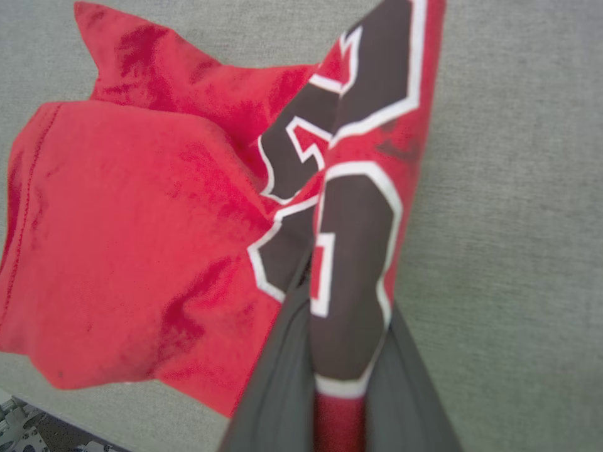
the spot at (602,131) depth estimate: 11.9 cm
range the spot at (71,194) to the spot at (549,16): 25.4 cm
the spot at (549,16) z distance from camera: 13.3 cm
